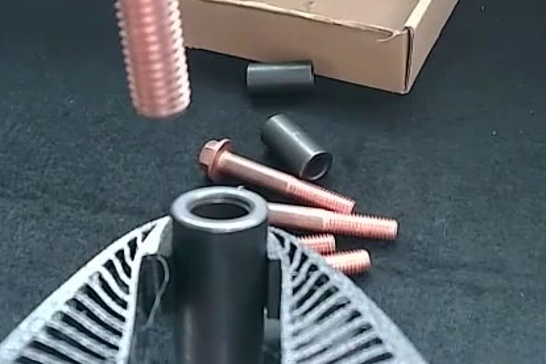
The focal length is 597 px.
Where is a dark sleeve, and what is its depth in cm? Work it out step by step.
Pixel: (218, 293)
Endpoints: (175, 287), (268, 285)
Apparent size = √((268 - 175)² + (287 - 285)²) = 93 px
Physical size ≈ 1.9 cm
Depth = focal length · physical size / apparent size = 597 · 1.9 / 93 = 12.2 cm
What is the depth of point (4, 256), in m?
0.282
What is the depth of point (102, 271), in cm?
11.1
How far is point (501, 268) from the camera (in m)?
0.246
